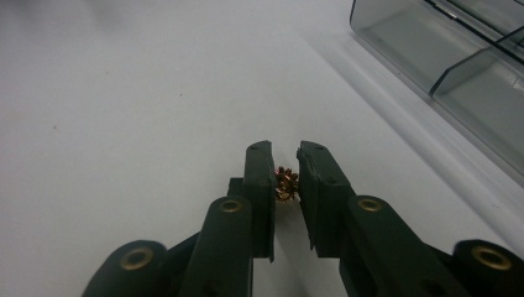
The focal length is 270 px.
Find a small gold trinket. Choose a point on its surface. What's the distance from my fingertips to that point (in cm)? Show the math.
Where the fingertips would meet: pixel (282, 163), depth ~ 11.2 cm
Small gold trinket: pixel (286, 177), depth ~ 9.8 cm
Ahead = object depth - fingertip depth = 9.8 - 11.2 = -1.4 cm
Right of the fingertips ~ 0.0 cm
Down from the fingertips ~ 0.4 cm
Straight-line distance = sqrt(ahead**2 + right**2 + down**2) = sqrt((-1.4)**2 + 0.0**2 + 0.4**2) = 1.5 cm
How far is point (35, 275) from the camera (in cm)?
11.0
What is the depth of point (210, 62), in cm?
16.0
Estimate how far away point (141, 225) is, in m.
0.117
